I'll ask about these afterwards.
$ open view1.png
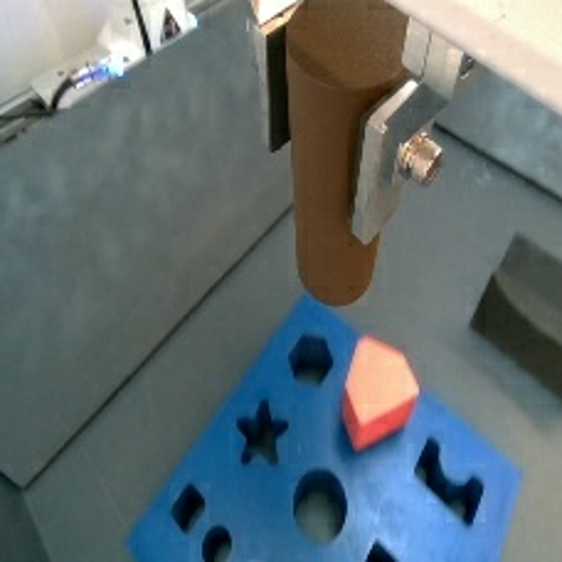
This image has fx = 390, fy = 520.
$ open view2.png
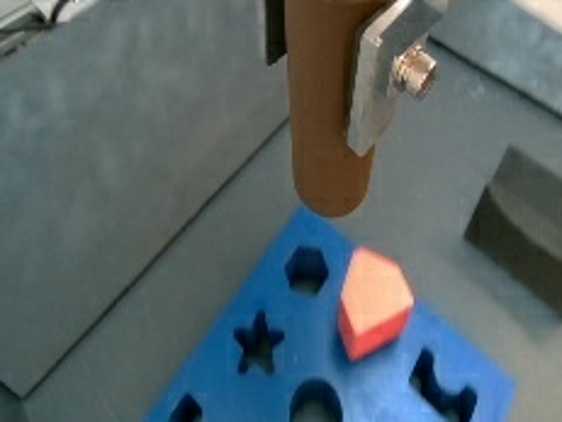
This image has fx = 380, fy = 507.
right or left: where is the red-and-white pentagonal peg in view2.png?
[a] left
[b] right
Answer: [b]
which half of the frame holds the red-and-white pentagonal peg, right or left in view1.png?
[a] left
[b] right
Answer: [b]
